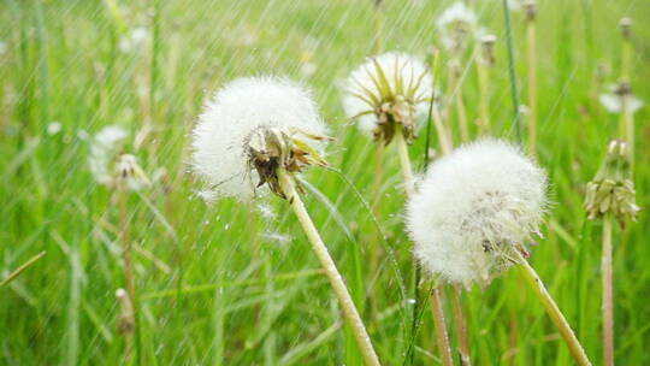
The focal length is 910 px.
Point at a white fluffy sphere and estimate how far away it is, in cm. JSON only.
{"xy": [476, 211], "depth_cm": 26.8}
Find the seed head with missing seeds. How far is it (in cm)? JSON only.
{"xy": [255, 136], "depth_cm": 26.8}
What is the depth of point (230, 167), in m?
0.276
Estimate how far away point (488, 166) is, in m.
0.274
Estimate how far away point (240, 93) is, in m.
0.281
